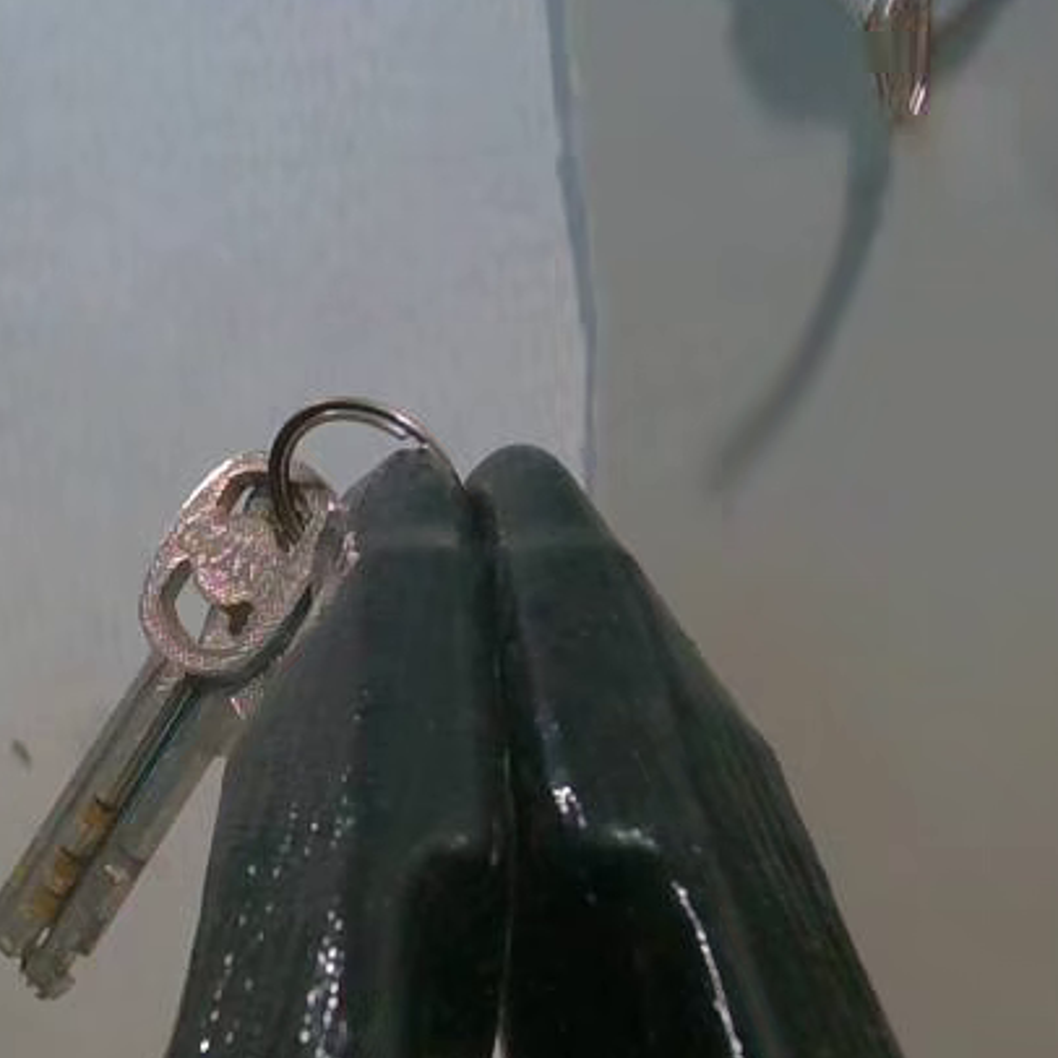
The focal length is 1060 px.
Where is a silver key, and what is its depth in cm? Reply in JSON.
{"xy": [194, 694], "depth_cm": 10.4}
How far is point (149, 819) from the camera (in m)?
0.103
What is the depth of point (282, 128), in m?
0.202
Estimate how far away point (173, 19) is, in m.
0.213
